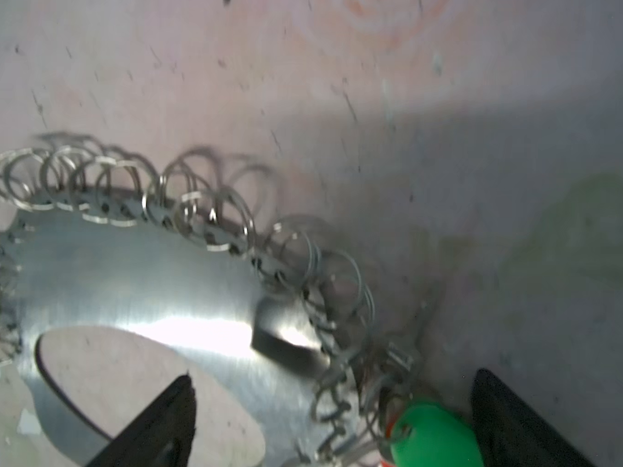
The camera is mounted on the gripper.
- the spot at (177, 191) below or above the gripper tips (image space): Above.
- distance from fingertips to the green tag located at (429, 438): 1.3 in.
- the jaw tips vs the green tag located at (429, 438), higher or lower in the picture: Higher.
